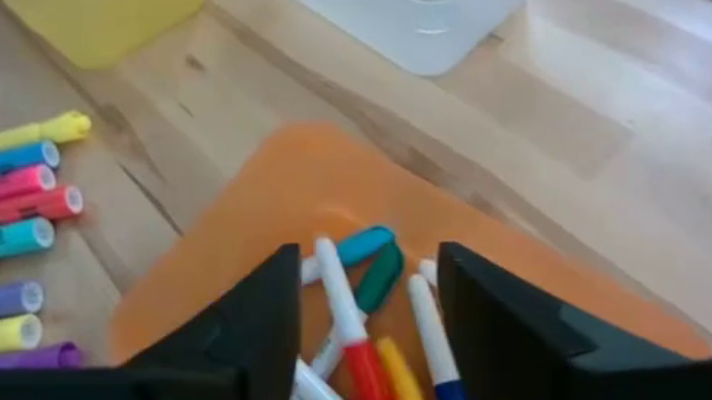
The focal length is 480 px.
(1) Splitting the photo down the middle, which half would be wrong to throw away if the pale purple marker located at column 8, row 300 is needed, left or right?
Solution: left
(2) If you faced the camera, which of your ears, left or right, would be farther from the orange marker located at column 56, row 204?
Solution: left
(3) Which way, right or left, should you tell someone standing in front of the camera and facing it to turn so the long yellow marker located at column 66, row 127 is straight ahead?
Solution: right
